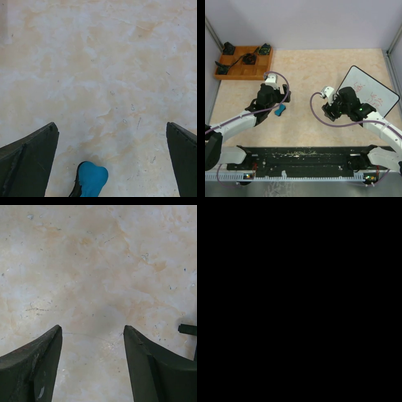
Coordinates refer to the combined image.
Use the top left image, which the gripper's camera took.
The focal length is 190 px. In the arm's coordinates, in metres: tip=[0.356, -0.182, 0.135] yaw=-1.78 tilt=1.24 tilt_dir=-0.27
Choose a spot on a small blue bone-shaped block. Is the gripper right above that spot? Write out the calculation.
Small blue bone-shaped block: pixel (89, 182)
Going straight down, the gripper lands at: (97, 147)
Gap right in the image ≈ -0.012 m
Gap up in the image ≈ -0.045 m
Image right, in the arm's axes = (cos(yaw), sin(yaw)) = (cos(-1.78), sin(-1.78)) = (-0.208, -0.978)
Image up, in the arm's axes = (-sin(yaw), cos(yaw)) = (0.978, -0.208)
Move = gap right * image right + gap up * image up = -0.012 * (-0.208, -0.978) + (-0.045) * (0.978, -0.208) = (-0.042, 0.021) m
New position = tip + move = (0.356, -0.182) + (-0.042, 0.021) = (0.314, -0.161) m
Length of the move = sqrt((-0.042)^2 + 0.021^2) = 0.047 m
Lined up (within 0.02 m)? 0.047 >= 0.02, so no
